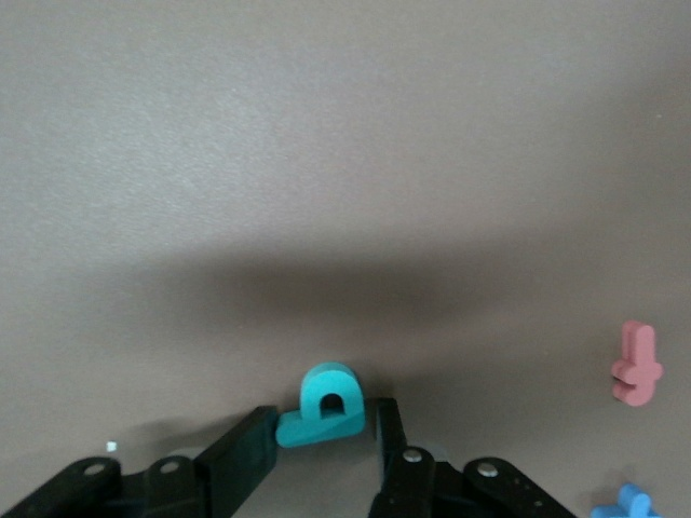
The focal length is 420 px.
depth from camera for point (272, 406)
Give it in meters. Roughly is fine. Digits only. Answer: 0.15
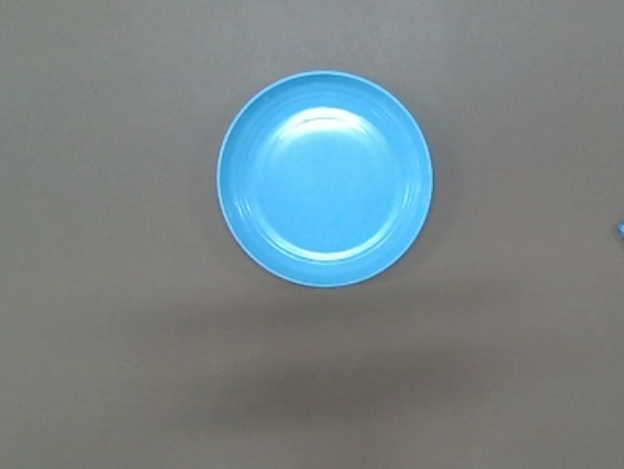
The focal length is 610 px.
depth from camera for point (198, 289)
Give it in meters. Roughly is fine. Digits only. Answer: 0.60
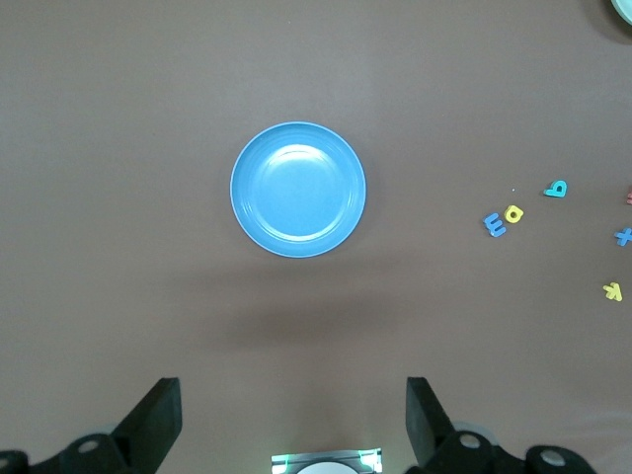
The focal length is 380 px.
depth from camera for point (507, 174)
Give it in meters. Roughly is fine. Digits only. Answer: 0.59
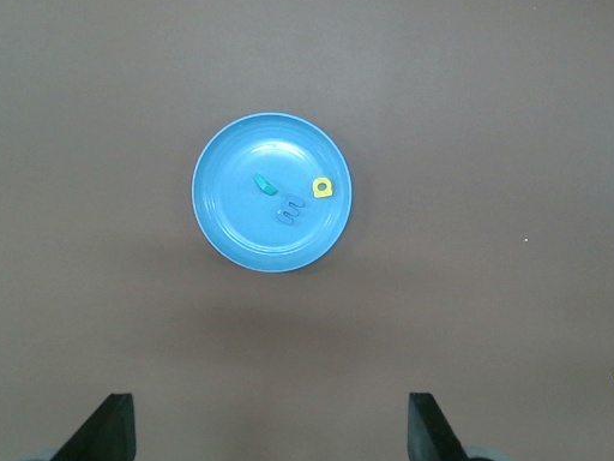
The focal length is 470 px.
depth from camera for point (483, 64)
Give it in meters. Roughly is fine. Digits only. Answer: 0.57
